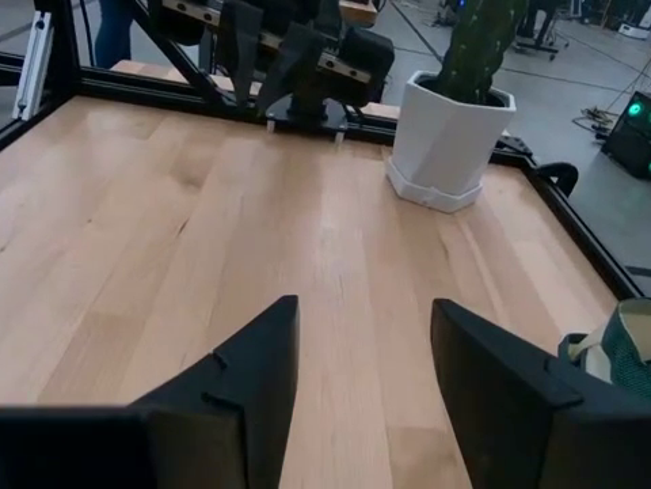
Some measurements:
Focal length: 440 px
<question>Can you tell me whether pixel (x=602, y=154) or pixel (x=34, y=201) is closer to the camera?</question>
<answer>pixel (x=34, y=201)</answer>
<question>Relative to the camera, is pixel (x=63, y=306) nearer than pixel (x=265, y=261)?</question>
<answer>yes</answer>
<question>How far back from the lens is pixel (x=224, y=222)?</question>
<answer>0.469 meters</answer>
